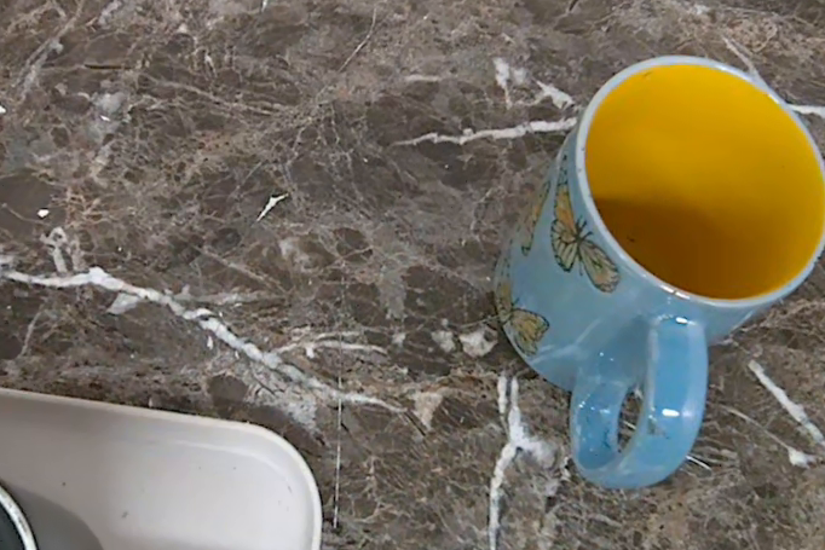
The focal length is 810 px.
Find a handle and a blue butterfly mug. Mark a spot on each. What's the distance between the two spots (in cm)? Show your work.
Handle: at (675, 366), depth ≈ 25.0 cm
Blue butterfly mug: at (668, 235), depth ≈ 33.4 cm
Difference in the image plane ≈ 5.2 cm
Depth difference = 33.4 - 25.0 = 8.4 cm
Total distance = √(difference in the image plane² + depth difference²) = √(5.2² + 8.4²) = 9.9 cm
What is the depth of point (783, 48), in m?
0.428
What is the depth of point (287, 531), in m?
0.319
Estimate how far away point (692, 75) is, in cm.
27.7
